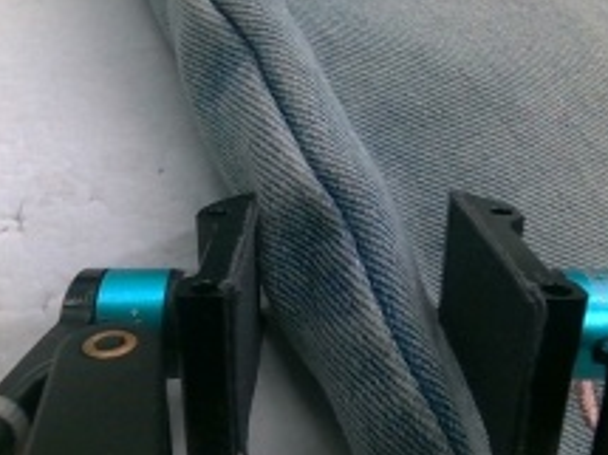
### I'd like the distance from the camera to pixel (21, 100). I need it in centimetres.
11.9 centimetres.

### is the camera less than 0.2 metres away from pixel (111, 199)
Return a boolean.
True

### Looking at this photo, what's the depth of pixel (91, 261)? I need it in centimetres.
10.6 centimetres.

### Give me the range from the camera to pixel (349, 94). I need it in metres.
0.126 metres.

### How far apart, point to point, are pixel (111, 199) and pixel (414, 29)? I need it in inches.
3.1 inches.

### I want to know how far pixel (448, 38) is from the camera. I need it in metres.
0.147 metres.

